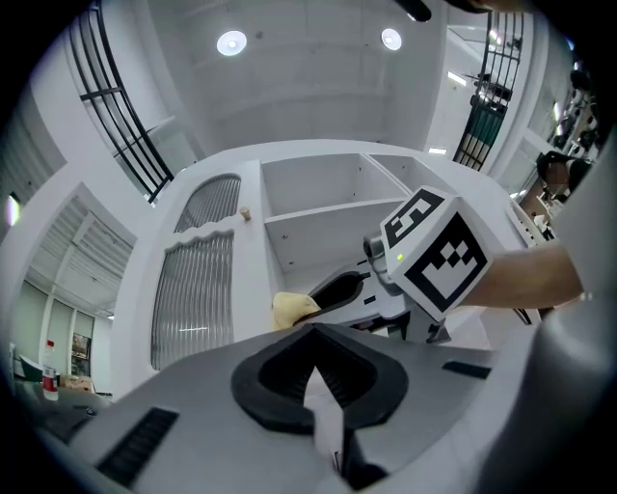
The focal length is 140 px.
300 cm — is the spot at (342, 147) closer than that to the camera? yes
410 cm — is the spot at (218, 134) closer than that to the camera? yes
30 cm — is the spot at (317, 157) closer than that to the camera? no
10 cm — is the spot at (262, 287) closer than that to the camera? no
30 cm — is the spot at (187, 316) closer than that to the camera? yes
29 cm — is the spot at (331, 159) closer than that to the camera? no
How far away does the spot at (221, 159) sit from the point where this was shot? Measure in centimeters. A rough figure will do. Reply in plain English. Somewhere near 141 cm.
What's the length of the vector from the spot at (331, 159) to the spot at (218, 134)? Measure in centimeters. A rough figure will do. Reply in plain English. About 357 cm.
